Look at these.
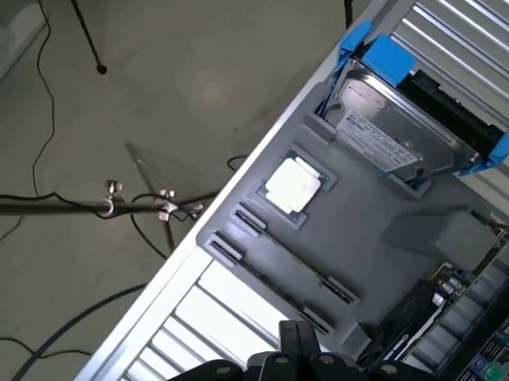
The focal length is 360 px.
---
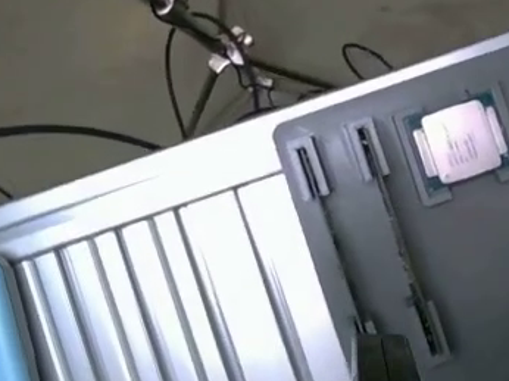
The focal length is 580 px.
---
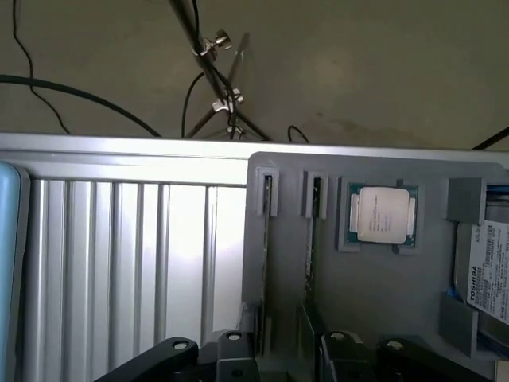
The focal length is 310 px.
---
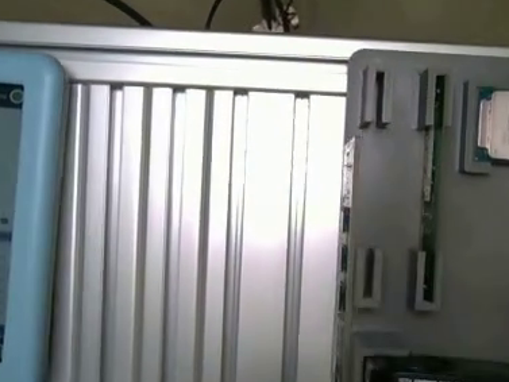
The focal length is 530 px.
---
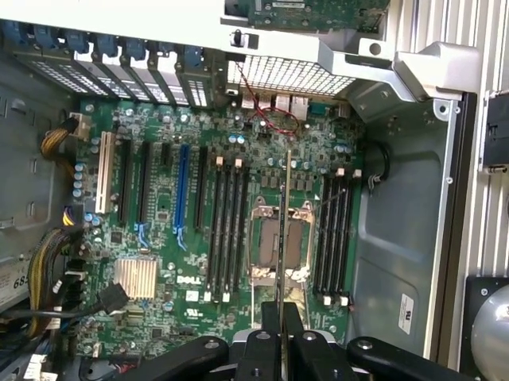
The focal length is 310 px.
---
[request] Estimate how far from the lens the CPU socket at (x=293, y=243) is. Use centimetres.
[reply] 36.4
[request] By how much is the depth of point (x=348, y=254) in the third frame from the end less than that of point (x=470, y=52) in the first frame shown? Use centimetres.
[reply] 10.8
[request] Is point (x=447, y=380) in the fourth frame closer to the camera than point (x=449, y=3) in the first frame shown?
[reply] Yes.
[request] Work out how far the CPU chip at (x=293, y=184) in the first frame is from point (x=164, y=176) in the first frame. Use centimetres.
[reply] 97.0
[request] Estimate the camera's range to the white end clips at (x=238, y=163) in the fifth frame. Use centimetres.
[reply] 33.6
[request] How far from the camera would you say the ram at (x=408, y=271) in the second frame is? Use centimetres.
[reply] 33.9
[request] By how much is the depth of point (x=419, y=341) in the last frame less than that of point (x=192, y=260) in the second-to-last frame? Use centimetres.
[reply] 10.9
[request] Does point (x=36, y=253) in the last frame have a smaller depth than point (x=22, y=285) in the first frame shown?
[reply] Yes.
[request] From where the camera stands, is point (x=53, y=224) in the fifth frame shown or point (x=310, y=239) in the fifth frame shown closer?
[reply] point (x=53, y=224) in the fifth frame shown
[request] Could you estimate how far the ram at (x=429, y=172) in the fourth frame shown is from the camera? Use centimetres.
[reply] 32.1
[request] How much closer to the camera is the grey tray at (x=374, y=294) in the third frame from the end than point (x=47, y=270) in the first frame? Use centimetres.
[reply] 99.7
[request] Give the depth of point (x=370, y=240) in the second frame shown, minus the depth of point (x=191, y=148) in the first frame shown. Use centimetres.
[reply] -89.9
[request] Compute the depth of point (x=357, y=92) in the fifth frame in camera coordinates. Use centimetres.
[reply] 29.1
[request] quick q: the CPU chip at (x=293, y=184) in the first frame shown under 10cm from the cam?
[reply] No.
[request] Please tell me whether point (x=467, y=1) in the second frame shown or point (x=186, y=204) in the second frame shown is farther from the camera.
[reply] point (x=467, y=1) in the second frame shown
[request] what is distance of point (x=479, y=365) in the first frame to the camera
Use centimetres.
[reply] 30.9
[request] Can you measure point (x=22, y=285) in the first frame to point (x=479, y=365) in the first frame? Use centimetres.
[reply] 139.8
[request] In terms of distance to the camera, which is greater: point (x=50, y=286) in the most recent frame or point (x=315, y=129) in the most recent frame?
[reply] point (x=315, y=129) in the most recent frame
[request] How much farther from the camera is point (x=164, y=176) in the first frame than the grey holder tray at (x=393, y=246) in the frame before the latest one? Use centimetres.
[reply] 91.3
